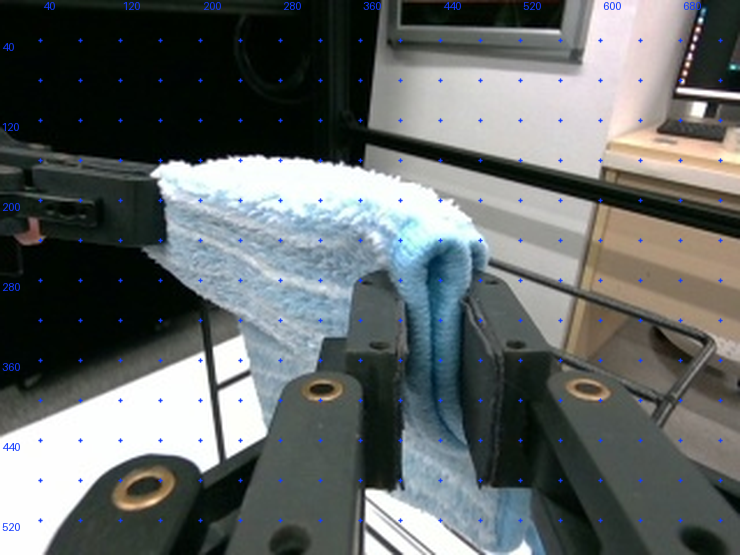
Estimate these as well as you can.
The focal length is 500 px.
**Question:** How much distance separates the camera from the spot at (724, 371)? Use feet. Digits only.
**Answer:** 5.3

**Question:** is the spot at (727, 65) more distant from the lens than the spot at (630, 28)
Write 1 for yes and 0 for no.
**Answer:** 1

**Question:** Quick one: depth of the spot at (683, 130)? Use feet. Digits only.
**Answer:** 4.3

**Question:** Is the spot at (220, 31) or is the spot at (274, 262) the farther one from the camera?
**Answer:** spot at (220, 31)

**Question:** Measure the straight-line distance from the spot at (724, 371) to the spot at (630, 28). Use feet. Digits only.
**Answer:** 3.8

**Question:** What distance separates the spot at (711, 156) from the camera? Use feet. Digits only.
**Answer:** 3.7

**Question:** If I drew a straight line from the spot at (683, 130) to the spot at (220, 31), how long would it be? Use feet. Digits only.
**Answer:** 4.1

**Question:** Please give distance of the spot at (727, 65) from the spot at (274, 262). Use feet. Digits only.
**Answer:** 5.6

